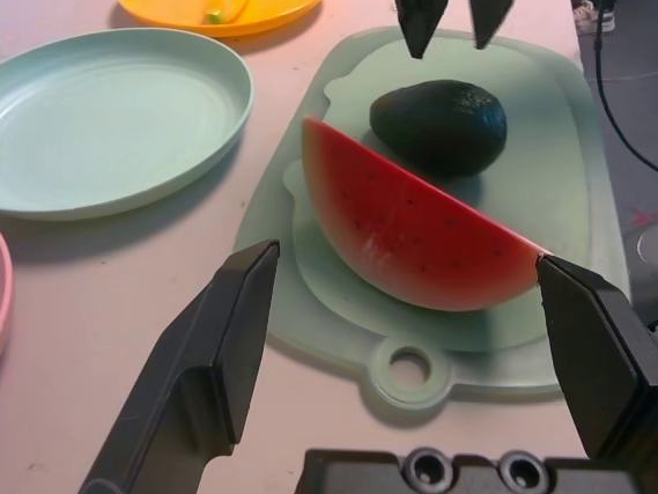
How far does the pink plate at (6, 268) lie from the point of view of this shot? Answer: Around 202 millimeters.
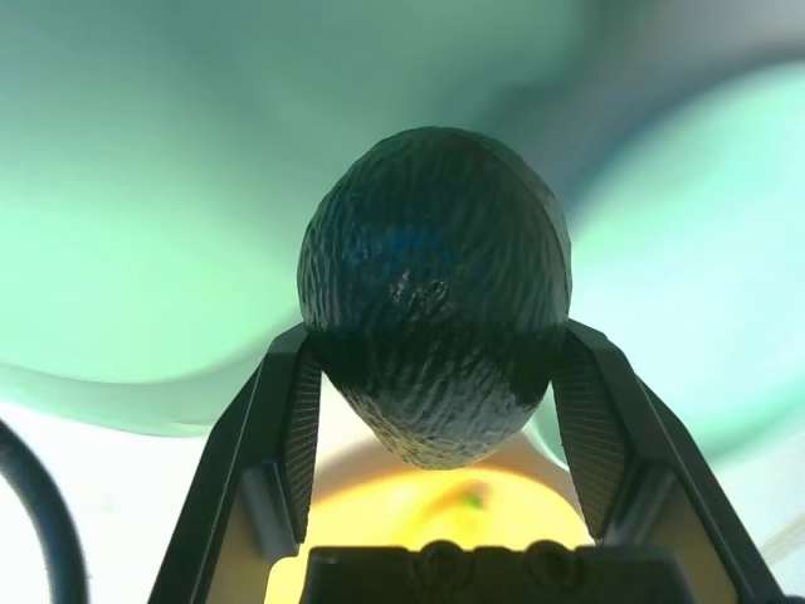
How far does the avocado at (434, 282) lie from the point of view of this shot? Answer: Around 87 millimeters.
